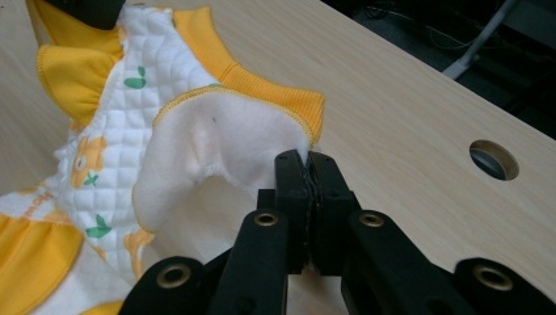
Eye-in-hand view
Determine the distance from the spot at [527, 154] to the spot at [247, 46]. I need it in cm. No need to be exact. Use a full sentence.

As the crow flies, the spot at [527, 154] to the spot at [247, 46] is 33 centimeters.

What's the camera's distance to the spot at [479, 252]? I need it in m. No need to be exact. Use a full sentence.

The range from the camera to the spot at [479, 252] is 0.23 meters.

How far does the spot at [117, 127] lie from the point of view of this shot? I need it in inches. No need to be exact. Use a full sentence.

From the lens, the spot at [117, 127] is about 6 inches away.

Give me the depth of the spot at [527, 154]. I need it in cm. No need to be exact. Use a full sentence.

From the viewpoint of this photo, the spot at [527, 154] is 30 centimeters away.

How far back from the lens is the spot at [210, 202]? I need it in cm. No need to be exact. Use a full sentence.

The spot at [210, 202] sits 23 centimeters from the camera.

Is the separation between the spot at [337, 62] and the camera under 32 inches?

yes

